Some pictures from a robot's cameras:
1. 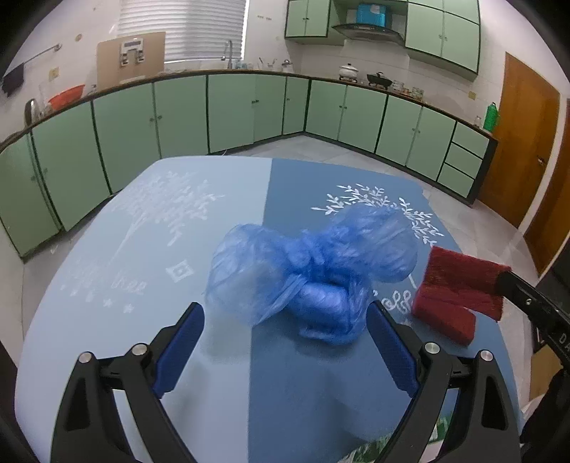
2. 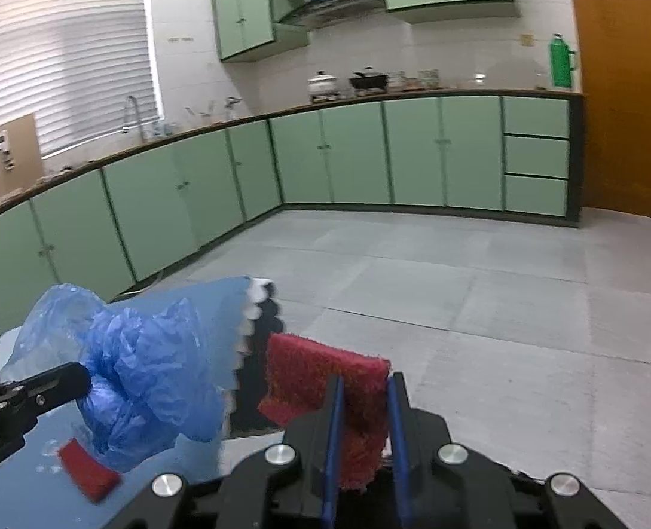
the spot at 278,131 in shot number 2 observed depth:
2.594 m
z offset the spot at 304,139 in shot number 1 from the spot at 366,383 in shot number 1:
2.166 m
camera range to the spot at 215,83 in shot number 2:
2.723 m
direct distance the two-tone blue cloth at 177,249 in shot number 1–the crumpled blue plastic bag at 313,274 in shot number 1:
0.152 m
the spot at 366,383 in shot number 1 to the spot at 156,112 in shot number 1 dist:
1.658 m
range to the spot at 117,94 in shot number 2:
2.049 m
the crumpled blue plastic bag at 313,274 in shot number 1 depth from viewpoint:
0.161 m
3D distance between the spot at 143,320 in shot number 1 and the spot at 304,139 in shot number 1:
2.500 m
